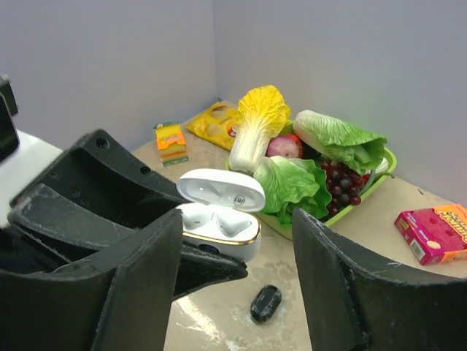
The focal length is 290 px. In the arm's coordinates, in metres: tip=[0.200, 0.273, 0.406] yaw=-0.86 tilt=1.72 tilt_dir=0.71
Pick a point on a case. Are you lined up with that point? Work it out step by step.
Case: at (220, 220)
Spot straight below the gripper: (236, 222)
Error right in the picture ~ -0.009 m
Error up in the picture ~ 0.002 m
Picture right, in the arm's axes = (cos(yaw), sin(yaw)) = (cos(-0.86), sin(-0.86)) = (0.652, -0.758)
Picture up, in the arm's axes = (-sin(yaw), cos(yaw)) = (0.758, 0.652)
Move = error right * picture right + error up * picture up = -0.009 * (0.652, -0.758) + 0.002 * (0.758, 0.652) = (-0.004, 0.008) m
Goal = tip + move = (0.200, 0.273) + (-0.004, 0.008) = (0.196, 0.281) m
Distance to move = sqrt((-0.004)**2 + 0.008**2) = 0.009 m
Lined up (within 0.02 m)? 0.009 < 0.02, so yes
